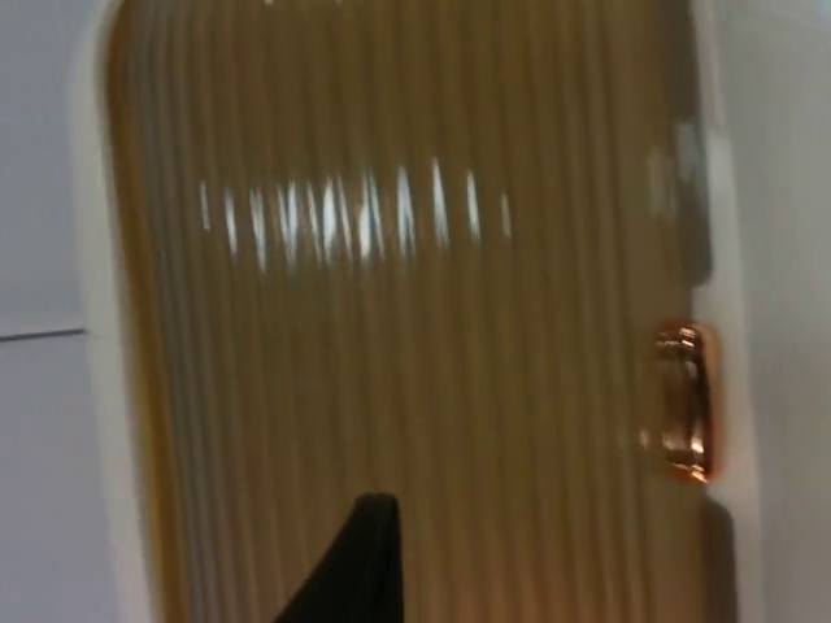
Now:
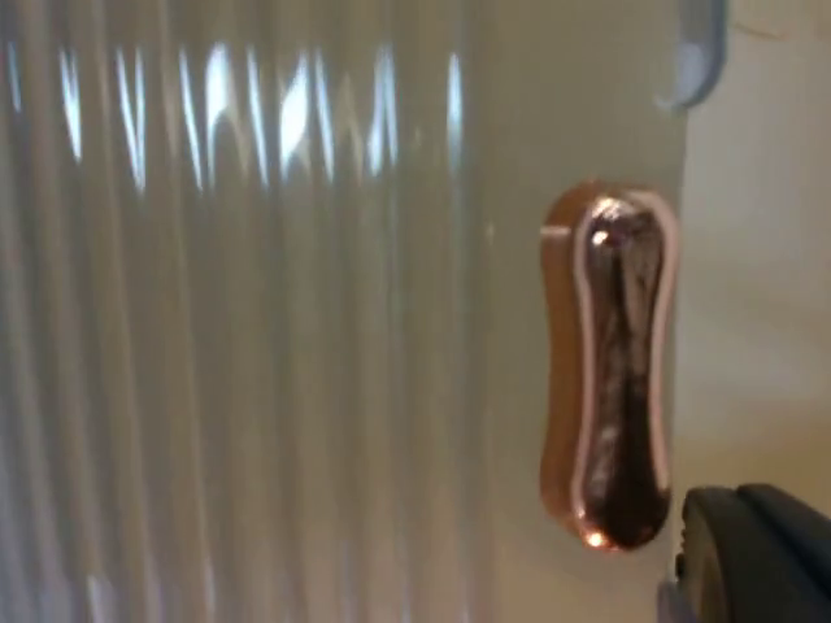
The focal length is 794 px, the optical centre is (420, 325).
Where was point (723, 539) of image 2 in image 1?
on the gripper
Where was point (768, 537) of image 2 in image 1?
on the gripper
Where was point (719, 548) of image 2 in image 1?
on the gripper
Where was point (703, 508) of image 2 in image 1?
on the gripper
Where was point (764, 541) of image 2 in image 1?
on the gripper
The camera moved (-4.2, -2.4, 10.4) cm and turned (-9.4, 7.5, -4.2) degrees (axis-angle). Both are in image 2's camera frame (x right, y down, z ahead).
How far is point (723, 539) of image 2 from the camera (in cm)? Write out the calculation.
In image 1: it moves with the camera, so can't triangulate
Depth by eye ≈ 10.0 cm
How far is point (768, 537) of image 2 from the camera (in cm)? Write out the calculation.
In image 1: it moves with the camera, so can't triangulate
Depth by eye ≈ 9.9 cm
